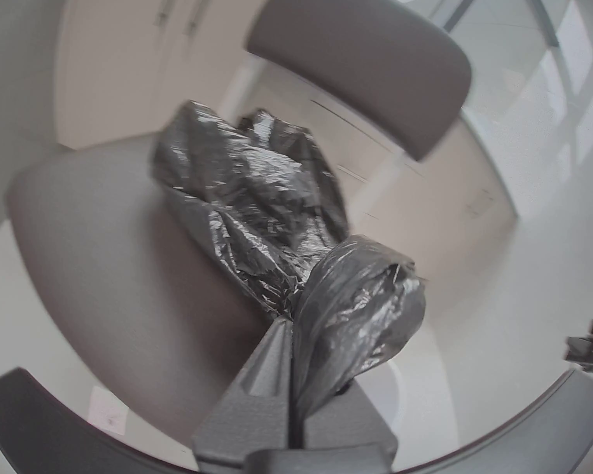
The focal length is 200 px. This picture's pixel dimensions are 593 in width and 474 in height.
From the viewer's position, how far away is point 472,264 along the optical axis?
962mm

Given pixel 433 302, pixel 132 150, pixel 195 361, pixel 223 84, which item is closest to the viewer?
pixel 195 361

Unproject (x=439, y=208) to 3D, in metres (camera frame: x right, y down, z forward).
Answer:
(0.573, -0.101, 0.699)

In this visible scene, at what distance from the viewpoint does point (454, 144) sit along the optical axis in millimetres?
493

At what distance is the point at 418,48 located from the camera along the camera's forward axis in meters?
0.19

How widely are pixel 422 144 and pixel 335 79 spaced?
0.17m

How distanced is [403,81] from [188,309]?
1.271 ft

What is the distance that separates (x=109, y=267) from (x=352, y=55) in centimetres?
39.4

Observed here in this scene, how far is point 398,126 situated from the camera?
261 millimetres

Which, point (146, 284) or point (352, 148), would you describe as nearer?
point (146, 284)

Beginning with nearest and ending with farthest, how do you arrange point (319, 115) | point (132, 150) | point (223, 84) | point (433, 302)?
1. point (132, 150)
2. point (223, 84)
3. point (319, 115)
4. point (433, 302)

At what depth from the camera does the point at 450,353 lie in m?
0.92

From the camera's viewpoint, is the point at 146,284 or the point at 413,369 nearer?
the point at 146,284

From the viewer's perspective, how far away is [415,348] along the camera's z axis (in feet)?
3.00

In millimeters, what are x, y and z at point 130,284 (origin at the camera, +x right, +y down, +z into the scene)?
(-129, 40, 128)

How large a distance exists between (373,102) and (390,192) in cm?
45.2

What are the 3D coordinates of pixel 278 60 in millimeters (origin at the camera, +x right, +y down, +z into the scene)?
(-29, -292, 258)

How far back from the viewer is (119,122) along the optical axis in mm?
393

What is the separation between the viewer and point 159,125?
422 millimetres

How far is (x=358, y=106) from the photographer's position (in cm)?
26.3

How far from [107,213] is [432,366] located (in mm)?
1403

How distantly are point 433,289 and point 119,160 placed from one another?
1538 millimetres

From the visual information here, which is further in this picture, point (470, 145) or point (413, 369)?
point (413, 369)
